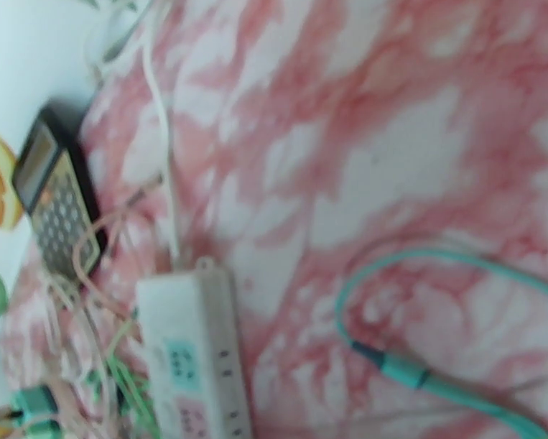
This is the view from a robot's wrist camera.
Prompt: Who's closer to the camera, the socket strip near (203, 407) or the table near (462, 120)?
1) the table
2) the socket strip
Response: 1

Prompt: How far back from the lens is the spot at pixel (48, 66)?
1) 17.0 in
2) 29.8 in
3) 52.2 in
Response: 1

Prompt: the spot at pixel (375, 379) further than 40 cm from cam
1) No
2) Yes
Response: 1

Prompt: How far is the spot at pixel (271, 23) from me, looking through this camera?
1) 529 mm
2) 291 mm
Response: 2

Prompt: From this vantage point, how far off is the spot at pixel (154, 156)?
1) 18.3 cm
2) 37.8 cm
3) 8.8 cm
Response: 2

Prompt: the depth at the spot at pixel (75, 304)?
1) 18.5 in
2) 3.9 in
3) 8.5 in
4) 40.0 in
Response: 1

